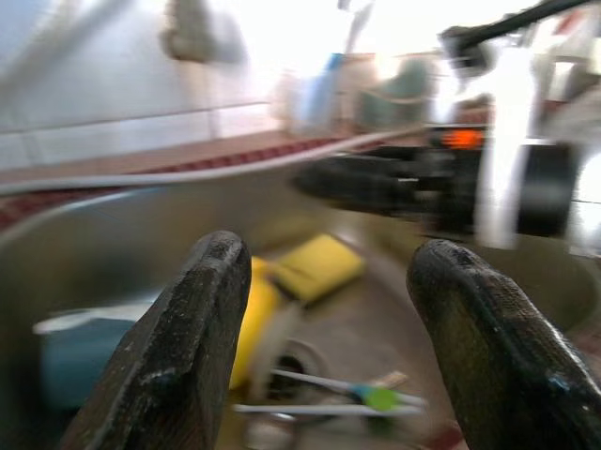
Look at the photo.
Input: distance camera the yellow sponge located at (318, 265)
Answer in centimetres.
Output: That's 45.9 cm.
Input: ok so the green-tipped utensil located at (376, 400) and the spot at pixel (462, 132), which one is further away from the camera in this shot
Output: The green-tipped utensil located at (376, 400) is more distant.
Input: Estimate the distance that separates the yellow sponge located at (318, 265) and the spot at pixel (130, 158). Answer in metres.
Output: roughly 0.244 m
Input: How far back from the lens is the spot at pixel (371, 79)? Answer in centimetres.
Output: It's roughly 42.9 cm from the lens.
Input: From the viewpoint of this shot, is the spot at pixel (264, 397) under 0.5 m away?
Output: yep
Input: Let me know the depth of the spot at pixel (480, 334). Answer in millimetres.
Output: Looks like 69 mm.
